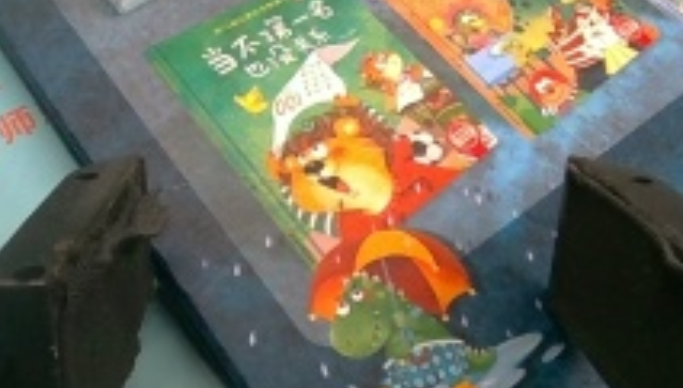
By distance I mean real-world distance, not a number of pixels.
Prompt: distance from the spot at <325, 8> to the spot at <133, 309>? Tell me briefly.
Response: About 2.6 in.

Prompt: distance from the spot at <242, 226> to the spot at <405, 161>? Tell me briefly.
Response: About 1.0 in.

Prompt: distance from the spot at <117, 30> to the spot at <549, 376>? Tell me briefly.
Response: About 3.4 in.

